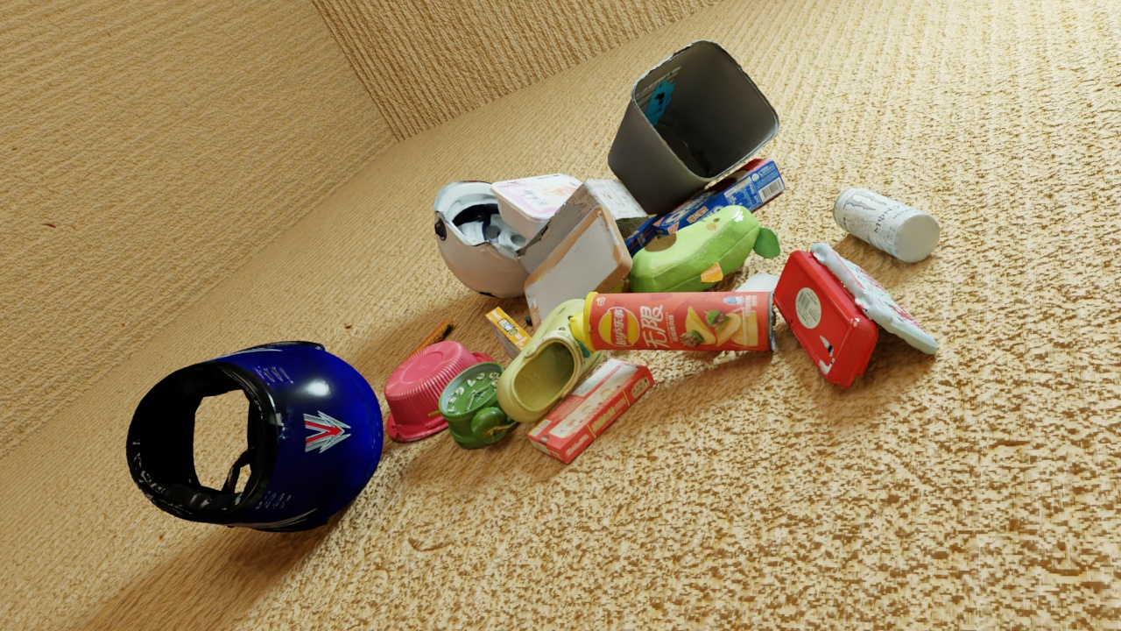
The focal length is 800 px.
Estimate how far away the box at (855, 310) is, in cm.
85.1
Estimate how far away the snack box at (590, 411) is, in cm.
96.6
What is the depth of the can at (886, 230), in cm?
96.4
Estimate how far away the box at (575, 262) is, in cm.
116.6
